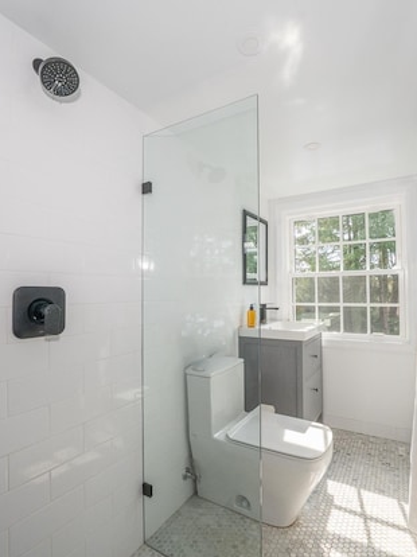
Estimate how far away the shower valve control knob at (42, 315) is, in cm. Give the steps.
Endpoints: (12, 312), (65, 312)
Real span ≈ 18.5 cm
Span in pixels = 65 - 12 = 53 px
Focal length ≈ 320 px
Distance from the camera = focal length * real span / span in pixels = 320 * 18.5 / 53 = 111.7 cm
